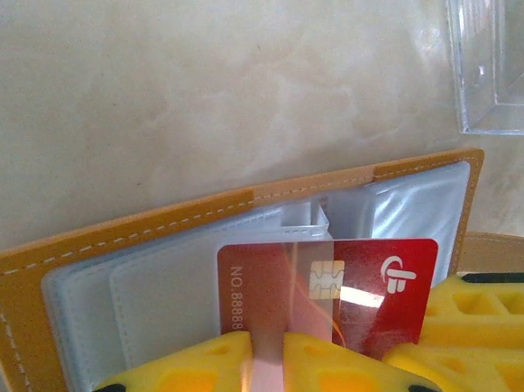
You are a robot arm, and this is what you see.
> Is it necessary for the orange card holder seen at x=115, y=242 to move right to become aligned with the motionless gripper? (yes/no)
yes
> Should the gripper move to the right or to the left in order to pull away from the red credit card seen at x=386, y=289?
left
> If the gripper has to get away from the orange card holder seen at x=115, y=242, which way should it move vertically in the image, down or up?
down
